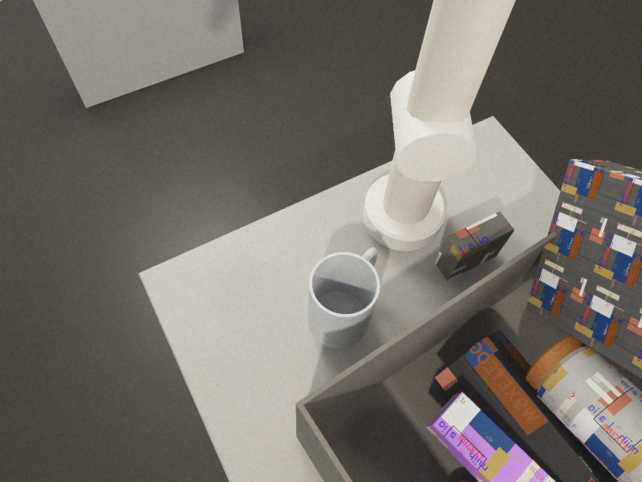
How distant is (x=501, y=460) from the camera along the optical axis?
51.1 centimetres

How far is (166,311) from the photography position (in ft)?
2.204

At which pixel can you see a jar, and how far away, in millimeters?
[593, 404], 490 millimeters

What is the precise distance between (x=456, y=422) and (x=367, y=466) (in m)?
0.127

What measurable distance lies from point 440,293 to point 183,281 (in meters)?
0.326

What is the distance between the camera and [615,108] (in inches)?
75.18

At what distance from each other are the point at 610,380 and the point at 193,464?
1.072 metres

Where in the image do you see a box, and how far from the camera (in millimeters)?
(473, 245), 649 millimeters

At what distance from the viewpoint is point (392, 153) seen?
1778 mm

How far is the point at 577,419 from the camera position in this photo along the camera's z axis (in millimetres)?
500

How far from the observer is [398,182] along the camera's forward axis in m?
0.641

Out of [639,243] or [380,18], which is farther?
[380,18]

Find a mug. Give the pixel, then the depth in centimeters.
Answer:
(343, 295), 68.6 centimeters

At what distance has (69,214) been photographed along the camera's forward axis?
162.7 cm

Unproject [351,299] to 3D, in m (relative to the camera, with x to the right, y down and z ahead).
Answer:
(0.038, 0.073, 0.684)

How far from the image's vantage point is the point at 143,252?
157.5 centimetres

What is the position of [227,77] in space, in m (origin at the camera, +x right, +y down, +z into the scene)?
(-0.327, -0.571, 1.912)

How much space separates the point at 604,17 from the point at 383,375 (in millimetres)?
2114

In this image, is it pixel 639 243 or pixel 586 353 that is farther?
pixel 586 353
